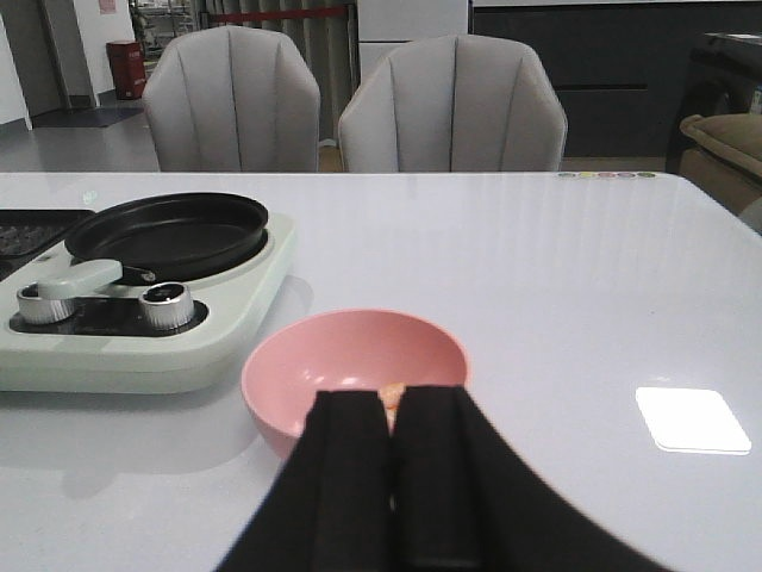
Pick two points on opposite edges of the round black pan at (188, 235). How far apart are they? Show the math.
Real span ≈ 15.6 cm
Edge pixels: (66, 247), (264, 230)
Span in pixels = √((264 − 66)² + (247 − 230)²) = 199 px
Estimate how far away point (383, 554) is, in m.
0.072
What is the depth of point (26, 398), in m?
0.417
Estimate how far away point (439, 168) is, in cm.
134.3
